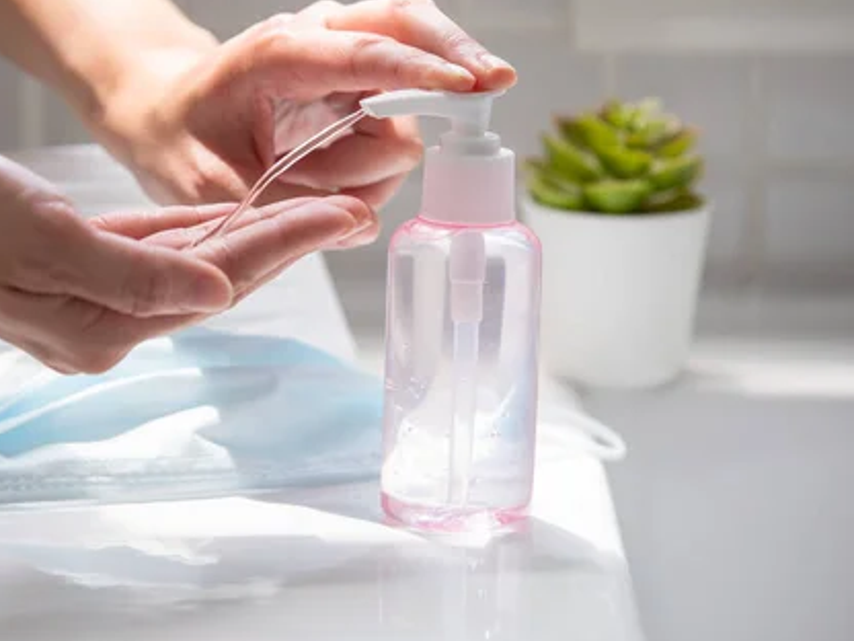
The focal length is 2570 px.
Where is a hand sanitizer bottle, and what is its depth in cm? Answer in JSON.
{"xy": [458, 333], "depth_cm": 84.7}
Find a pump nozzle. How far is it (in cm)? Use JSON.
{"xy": [438, 105], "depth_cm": 81.7}
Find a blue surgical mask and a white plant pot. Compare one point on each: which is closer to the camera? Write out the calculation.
Blue surgical mask: at (152, 432), depth ≈ 87.9 cm
White plant pot: at (618, 294), depth ≈ 103.8 cm
Depths: 87.9 < 103.8
Closer to the camera: blue surgical mask
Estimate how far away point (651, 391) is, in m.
1.059
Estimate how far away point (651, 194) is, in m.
1.047
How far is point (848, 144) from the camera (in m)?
1.179
